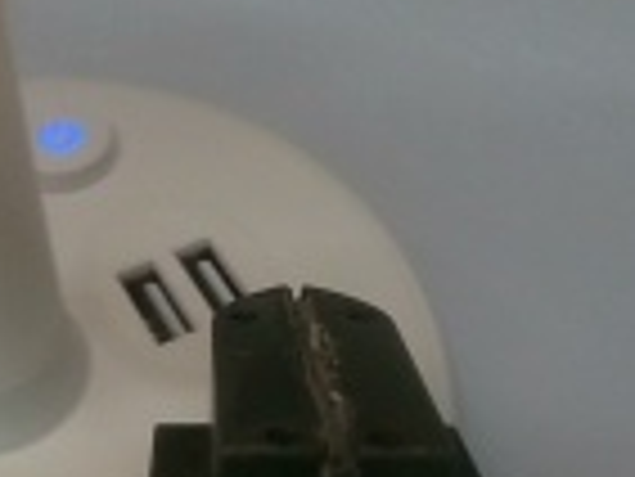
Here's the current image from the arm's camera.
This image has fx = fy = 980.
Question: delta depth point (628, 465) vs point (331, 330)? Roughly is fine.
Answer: The extra depth of point (628, 465) over point (331, 330) is 2 in.

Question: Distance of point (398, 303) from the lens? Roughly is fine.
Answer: Along the camera's viewing axis, point (398, 303) is 5 in out.

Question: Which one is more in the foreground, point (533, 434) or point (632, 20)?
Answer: Comparing how far point (533, 434) and point (632, 20) are from the camera, the nearer is point (533, 434).

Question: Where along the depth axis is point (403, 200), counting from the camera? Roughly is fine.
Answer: In this image, the depth of point (403, 200) is roughly 7 in.

